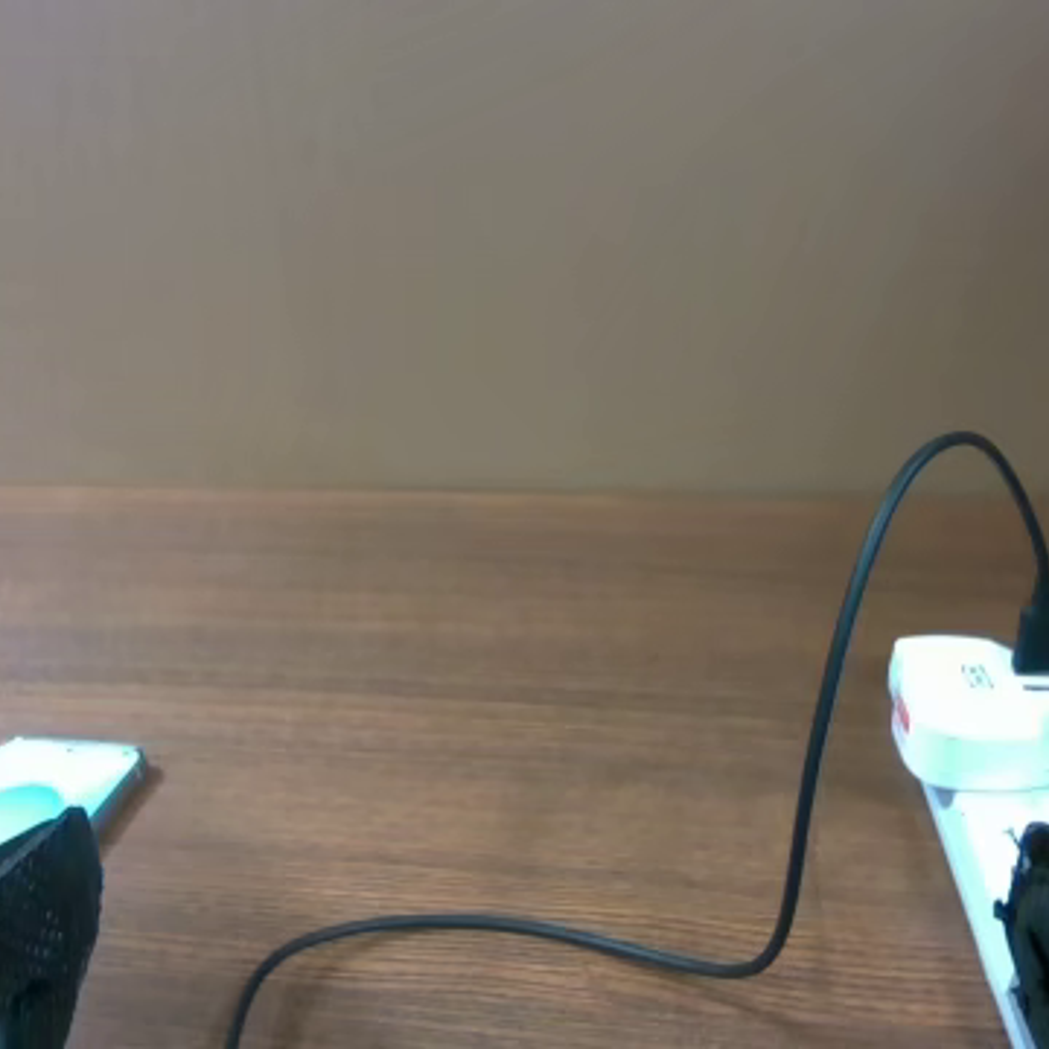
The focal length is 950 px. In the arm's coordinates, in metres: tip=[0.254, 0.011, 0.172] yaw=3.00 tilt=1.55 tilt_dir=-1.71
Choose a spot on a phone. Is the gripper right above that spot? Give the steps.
Phone: at (36, 776)
Where the gripper would land: below the picture
Offset right in the picture ≈ -0.212 m
Offset up in the picture ≈ 0.222 m
Picture right, in the arm's axes = (cos(yaw), sin(yaw)) = (cos(3.00), sin(3.00)) = (-0.990, 0.141)
Picture up, in the arm's axes = (-sin(yaw), cos(yaw)) = (-0.141, -0.990)
Move = offset right · picture right + offset up · picture up = -0.212 · (-0.990, 0.141) + 0.222 · (-0.141, -0.990) = (0.179, -0.250) m
New position = tip + move = (0.254, 0.011) + (0.179, -0.250) = (0.433, -0.239) m
Length of the move = √(0.179² + (-0.250)²) = 0.307 m
Lined up (within 0.02 m)? 0.307 ≥ 0.02, so no
